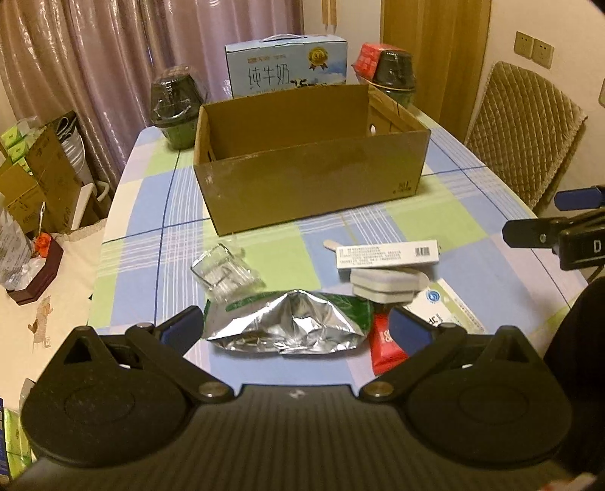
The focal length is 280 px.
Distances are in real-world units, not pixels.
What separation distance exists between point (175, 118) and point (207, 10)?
1.089 meters

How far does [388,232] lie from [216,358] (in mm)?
291

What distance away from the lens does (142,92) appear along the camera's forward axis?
120.7cm

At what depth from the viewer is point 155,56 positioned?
1.080 meters

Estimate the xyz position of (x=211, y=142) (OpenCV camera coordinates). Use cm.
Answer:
(-16.4, -18.9, 50.8)

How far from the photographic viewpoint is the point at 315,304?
27.9 centimetres

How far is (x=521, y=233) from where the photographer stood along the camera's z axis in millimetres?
141

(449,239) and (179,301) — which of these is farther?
(449,239)

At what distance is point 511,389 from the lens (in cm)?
4.7

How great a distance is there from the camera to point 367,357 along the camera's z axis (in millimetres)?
281

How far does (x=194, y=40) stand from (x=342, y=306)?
1531mm

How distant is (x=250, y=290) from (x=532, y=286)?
16.36 inches

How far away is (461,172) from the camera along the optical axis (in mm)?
499

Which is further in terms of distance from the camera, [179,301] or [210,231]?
[210,231]

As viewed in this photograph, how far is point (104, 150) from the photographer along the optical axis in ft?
4.320

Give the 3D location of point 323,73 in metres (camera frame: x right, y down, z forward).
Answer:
(0.061, -0.385, 0.568)

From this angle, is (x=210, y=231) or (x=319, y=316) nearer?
(x=319, y=316)
